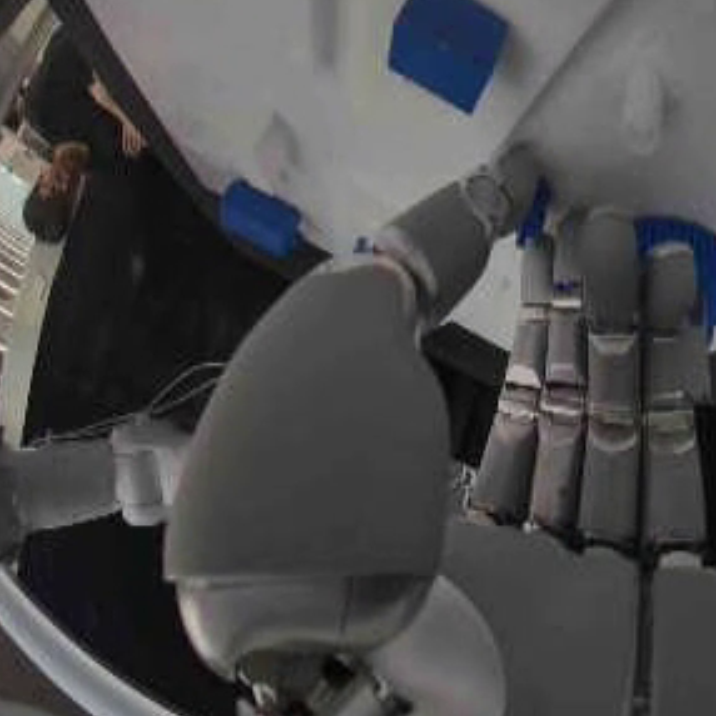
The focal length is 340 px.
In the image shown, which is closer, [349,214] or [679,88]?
[679,88]

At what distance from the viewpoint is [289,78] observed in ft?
0.381

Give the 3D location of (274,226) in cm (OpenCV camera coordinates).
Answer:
(-6.3, -7.4, 23.9)

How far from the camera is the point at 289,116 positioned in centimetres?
14.0

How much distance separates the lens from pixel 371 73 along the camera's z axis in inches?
3.60

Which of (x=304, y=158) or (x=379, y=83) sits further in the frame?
(x=304, y=158)

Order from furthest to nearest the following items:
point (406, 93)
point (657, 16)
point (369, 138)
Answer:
point (369, 138), point (406, 93), point (657, 16)

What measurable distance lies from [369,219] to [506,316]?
0.390ft

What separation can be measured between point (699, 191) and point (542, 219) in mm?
53

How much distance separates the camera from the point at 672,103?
0.046 metres

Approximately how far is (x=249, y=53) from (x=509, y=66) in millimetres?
99

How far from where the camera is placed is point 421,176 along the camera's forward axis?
5.08 inches

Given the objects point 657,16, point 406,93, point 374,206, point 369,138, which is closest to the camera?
point 657,16

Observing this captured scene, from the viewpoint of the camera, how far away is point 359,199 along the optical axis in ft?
0.583

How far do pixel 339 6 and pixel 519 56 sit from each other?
0.177ft

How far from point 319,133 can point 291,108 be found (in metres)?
0.016

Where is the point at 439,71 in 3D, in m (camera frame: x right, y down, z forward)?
(0.013, -0.045, 0.056)

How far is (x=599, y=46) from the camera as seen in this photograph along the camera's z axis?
0.048 metres

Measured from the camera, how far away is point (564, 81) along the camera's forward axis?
61 mm

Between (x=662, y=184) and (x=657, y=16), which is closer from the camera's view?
(x=657, y=16)

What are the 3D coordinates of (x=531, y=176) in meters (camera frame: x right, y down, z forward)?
(0.053, -0.046, 0.090)

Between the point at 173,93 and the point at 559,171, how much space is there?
0.188 metres

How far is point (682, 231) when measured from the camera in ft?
0.226
